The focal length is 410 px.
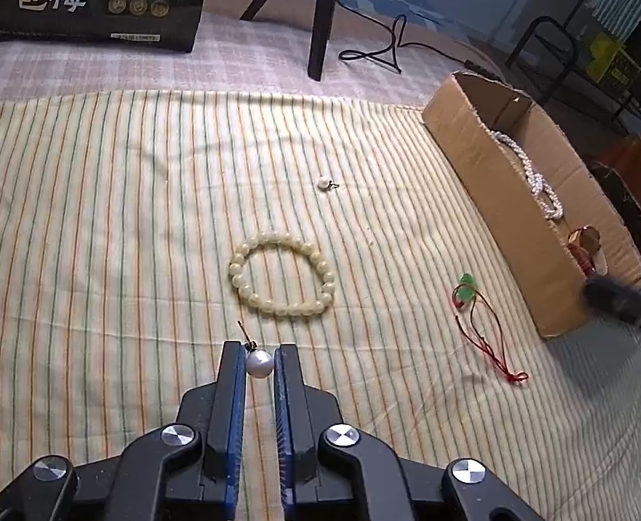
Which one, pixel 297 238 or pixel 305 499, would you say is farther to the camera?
pixel 297 238

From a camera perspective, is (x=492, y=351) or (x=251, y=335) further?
(x=492, y=351)

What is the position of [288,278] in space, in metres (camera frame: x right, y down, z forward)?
(-0.019, 0.011, 0.244)

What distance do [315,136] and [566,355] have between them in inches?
11.34

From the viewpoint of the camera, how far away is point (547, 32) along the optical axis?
5.735ft

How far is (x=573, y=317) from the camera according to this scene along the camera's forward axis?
0.274m

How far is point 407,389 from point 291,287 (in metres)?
0.093

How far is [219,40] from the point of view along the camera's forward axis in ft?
1.213

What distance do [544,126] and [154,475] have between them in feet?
1.712

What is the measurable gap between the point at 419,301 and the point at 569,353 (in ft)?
0.565

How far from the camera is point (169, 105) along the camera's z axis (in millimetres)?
286

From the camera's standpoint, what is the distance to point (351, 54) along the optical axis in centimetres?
44.8

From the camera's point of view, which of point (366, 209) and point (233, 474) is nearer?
point (233, 474)

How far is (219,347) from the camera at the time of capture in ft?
0.677

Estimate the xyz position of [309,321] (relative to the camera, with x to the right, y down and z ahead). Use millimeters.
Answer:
(-6, 35, 235)

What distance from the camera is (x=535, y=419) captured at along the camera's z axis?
26.0 cm

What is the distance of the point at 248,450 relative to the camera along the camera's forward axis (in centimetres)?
18.4

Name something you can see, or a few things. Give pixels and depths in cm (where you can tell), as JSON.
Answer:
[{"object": "cream beaded bracelet", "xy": [280, 275]}, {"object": "white pearl earring", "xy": [259, 364], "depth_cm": 12.1}, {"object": "red cord", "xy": [495, 351]}, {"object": "green pendant", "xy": [467, 289], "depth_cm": 29.5}]
